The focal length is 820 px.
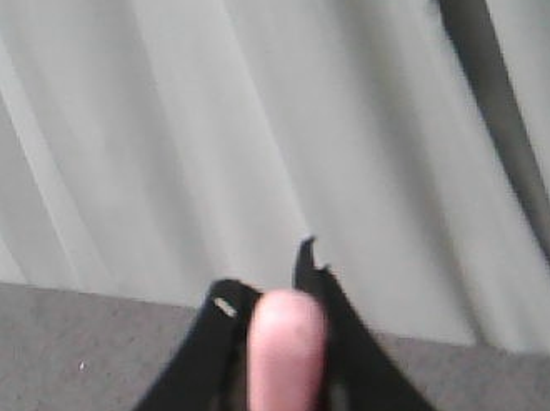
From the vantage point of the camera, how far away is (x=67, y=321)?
865 mm

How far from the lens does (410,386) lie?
0.283 feet

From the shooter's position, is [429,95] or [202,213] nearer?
[429,95]

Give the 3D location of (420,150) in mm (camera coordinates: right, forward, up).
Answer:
(106, 598, 40)

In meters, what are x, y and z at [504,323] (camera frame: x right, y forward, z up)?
(0.177, 0.656, -0.090)

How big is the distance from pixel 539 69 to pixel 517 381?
0.252 metres

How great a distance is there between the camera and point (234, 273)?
77.5 centimetres

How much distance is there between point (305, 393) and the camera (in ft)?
0.280

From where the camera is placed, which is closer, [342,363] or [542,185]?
[342,363]

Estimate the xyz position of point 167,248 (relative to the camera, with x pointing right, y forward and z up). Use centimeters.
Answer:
(-10.4, 80.0, -4.1)

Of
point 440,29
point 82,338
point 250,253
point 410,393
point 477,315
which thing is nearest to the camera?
point 410,393

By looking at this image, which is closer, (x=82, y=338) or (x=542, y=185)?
(x=542, y=185)

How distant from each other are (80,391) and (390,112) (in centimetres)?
38.9

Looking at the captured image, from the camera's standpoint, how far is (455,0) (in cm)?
51.6

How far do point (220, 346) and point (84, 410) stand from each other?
684mm

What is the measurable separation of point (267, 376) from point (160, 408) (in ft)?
0.038

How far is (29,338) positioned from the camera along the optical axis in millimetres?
858

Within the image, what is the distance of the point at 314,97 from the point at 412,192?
10.3cm

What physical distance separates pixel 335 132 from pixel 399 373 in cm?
53.5

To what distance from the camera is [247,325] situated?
99 millimetres

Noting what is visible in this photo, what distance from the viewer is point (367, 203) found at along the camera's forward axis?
2.115 feet

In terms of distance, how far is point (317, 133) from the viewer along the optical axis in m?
0.627

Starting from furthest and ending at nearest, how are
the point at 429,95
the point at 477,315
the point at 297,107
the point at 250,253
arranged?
the point at 250,253, the point at 477,315, the point at 297,107, the point at 429,95
